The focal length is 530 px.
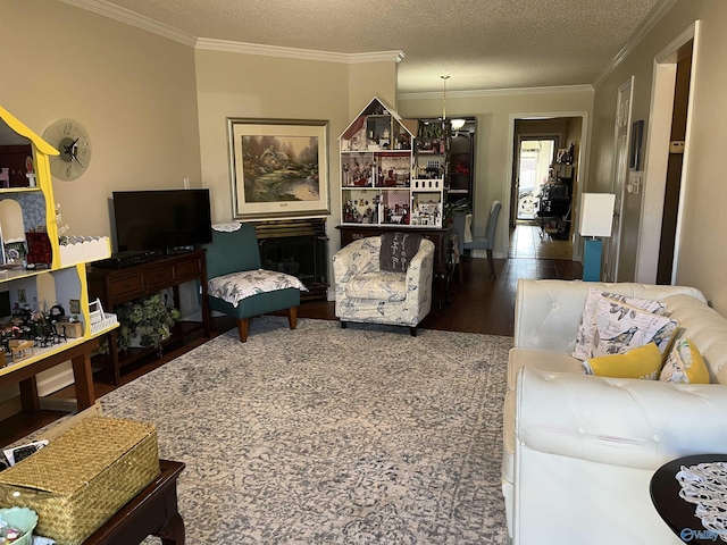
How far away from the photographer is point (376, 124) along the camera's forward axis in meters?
5.40

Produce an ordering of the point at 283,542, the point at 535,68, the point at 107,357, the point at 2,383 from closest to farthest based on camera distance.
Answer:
the point at 283,542, the point at 2,383, the point at 107,357, the point at 535,68

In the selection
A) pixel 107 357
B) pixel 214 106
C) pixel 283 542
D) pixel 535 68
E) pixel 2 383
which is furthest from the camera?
pixel 535 68

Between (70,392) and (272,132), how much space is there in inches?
119

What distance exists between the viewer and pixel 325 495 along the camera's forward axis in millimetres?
2340

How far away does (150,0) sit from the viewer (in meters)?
3.78

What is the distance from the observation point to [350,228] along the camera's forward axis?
5.57 m

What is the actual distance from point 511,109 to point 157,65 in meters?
5.39

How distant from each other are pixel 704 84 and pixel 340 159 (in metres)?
3.43

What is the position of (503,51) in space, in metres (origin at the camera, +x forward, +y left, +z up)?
(5.42, -1.42, 2.24)

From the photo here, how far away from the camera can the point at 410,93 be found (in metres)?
8.41

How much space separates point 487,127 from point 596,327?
6238 millimetres

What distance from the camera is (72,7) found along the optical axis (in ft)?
11.8

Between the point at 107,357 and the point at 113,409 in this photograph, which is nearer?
the point at 113,409

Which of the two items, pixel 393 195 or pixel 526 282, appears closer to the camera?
pixel 526 282

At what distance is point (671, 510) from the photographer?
3.99ft

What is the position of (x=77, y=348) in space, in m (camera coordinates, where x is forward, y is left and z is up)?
(3.02, 1.61, -0.43)

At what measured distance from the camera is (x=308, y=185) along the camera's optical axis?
18.3 feet

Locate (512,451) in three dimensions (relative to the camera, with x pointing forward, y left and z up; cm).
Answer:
(191, -53, -64)

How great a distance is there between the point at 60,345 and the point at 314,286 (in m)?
3.08

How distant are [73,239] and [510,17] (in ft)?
11.6

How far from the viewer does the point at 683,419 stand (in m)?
1.46

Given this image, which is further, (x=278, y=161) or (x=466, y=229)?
(x=466, y=229)
